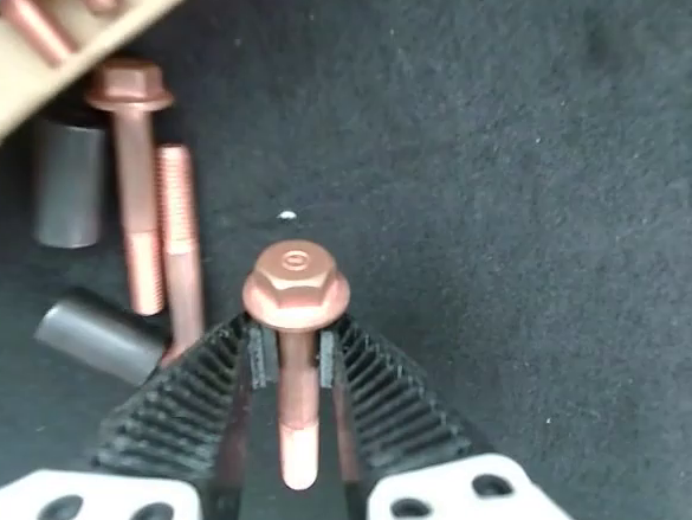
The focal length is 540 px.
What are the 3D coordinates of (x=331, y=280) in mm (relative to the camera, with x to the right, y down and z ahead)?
(-3, 4, 117)

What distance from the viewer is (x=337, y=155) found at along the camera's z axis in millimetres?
141

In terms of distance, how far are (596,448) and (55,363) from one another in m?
0.180

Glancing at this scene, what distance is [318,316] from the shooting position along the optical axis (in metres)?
0.115

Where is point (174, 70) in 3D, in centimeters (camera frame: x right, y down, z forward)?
(-4.3, -4.7, 13.3)

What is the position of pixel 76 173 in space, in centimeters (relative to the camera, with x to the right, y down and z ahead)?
(-7.0, -2.2, 13.8)

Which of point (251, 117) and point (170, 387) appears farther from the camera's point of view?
point (251, 117)

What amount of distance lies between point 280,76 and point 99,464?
9.5 centimetres

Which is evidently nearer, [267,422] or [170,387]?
[170,387]

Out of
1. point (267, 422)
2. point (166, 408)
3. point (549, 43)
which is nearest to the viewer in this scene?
point (166, 408)

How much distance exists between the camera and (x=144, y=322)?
0.161 m

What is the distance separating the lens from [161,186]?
142mm

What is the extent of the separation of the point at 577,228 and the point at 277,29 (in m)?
0.097

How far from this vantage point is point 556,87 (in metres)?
0.135

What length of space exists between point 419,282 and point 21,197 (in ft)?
0.372

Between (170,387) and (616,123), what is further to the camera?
(616,123)

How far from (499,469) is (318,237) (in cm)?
8.6

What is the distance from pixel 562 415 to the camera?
0.180 metres

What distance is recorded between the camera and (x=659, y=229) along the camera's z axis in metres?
0.153

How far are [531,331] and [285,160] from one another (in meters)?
0.090

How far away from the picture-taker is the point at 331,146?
0.459 feet

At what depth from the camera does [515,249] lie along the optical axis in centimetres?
15.3

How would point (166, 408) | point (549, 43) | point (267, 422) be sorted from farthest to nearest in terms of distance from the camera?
point (267, 422)
point (549, 43)
point (166, 408)
